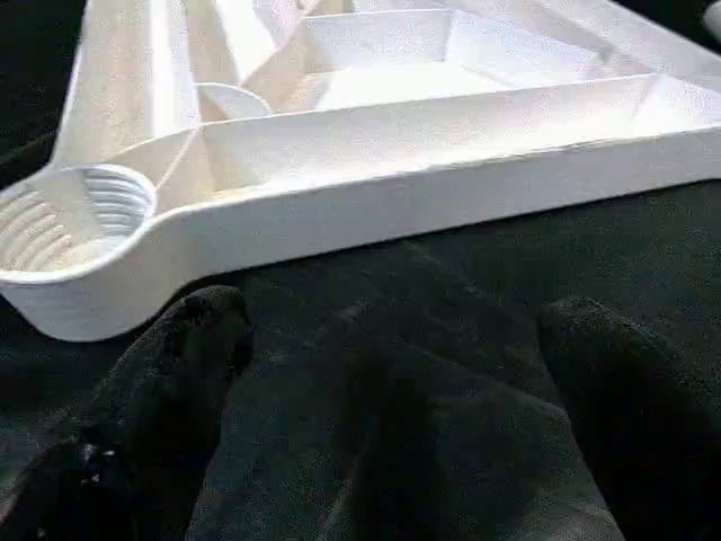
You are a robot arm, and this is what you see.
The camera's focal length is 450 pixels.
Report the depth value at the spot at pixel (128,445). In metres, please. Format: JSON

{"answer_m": 0.057}

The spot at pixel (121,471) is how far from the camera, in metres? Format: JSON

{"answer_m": 0.055}

